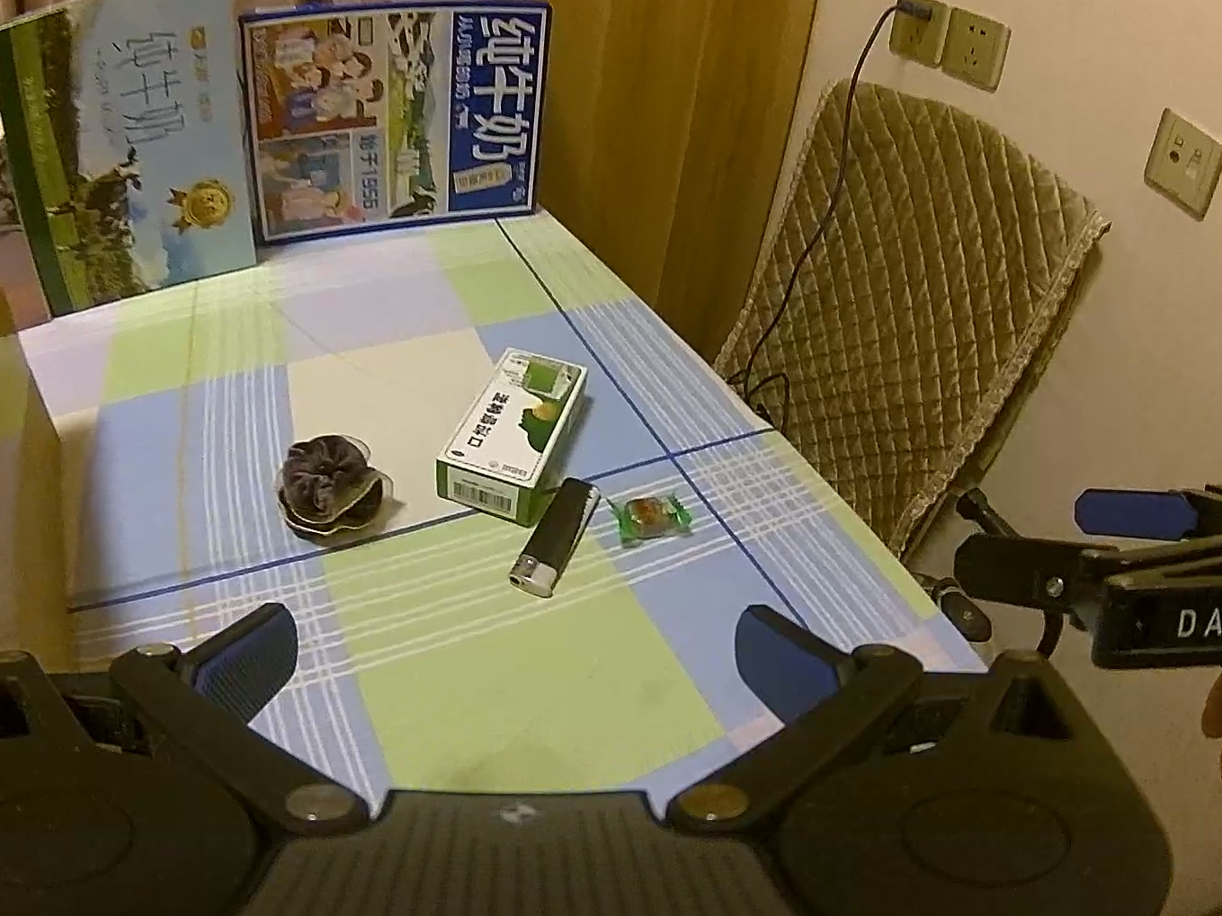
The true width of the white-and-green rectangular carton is 57 millimetres.
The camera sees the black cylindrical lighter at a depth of 352 millimetres.
